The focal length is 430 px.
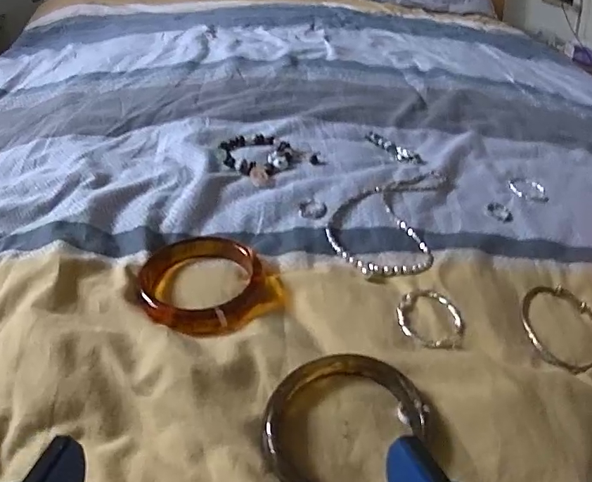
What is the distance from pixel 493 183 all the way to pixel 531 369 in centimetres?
21.3

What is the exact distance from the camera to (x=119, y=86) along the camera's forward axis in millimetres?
543

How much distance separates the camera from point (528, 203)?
0.35 meters

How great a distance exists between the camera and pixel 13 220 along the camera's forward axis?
0.967 feet

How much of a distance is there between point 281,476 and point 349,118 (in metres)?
0.37

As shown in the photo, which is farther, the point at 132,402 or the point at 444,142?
the point at 444,142

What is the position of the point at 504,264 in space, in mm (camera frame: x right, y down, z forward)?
(147, 10, 279)

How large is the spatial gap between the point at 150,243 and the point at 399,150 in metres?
0.24

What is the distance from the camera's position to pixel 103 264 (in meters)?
0.26

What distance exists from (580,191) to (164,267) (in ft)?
1.32

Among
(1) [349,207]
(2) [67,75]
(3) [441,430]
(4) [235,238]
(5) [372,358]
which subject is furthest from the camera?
(2) [67,75]

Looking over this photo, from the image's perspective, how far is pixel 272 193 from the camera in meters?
0.32

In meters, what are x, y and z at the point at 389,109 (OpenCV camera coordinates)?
(0.110, -0.154, 0.478)

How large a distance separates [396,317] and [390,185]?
141 mm

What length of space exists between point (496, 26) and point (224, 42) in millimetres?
1020

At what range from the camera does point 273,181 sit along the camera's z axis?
1.103 feet

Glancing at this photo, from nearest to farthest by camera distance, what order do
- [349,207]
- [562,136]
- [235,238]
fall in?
1. [235,238]
2. [349,207]
3. [562,136]

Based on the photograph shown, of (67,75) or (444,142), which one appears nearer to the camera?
(444,142)

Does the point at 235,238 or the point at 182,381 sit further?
the point at 235,238

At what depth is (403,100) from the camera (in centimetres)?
50.4

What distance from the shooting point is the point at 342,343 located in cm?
21.7

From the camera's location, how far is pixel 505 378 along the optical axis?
19.2 cm

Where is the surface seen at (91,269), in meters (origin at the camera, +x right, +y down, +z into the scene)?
(-0.128, 0.015, 0.251)
